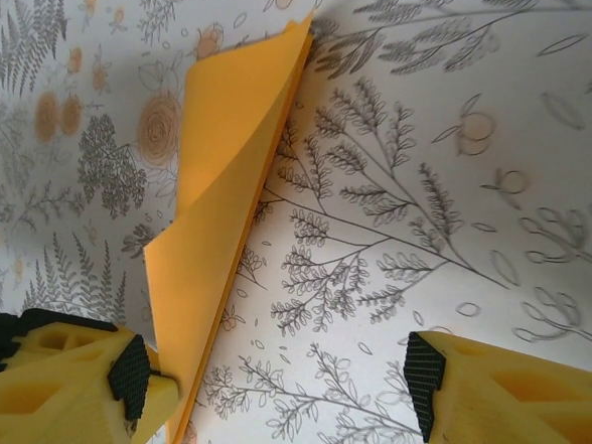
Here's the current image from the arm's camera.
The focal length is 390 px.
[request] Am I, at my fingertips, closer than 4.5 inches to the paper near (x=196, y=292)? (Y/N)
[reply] Y
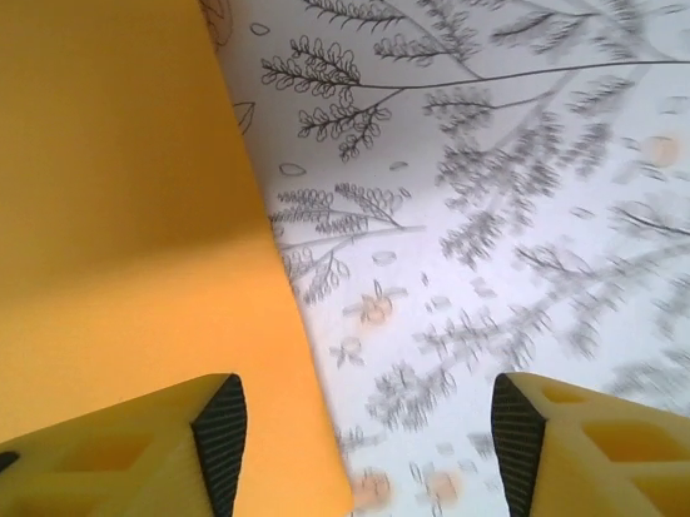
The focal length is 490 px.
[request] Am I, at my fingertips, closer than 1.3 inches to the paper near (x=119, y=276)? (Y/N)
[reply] N
